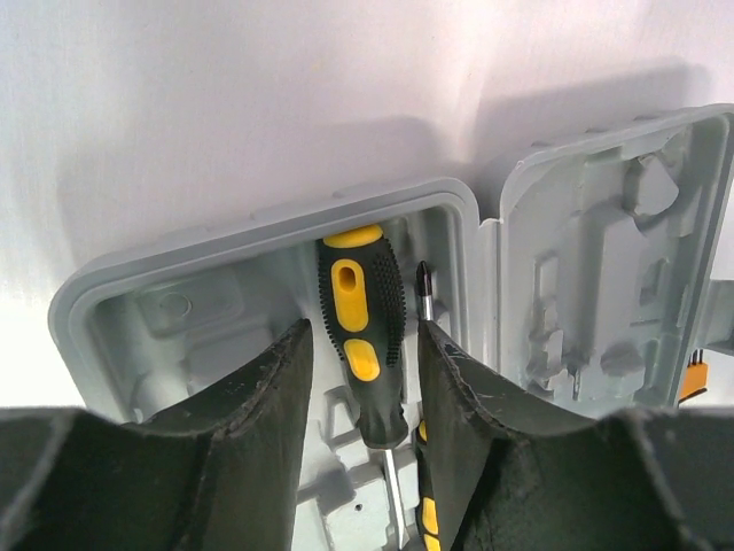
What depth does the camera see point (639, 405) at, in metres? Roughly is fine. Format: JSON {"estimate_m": 0.26}
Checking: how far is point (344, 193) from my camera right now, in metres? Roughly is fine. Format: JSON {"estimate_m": 0.14}
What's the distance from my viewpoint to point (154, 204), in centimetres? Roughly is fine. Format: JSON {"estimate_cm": 12}
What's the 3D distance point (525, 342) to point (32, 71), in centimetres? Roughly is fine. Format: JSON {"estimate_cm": 20}
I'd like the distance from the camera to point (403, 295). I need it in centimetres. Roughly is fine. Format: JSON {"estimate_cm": 14}
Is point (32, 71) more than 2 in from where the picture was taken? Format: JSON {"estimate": true}
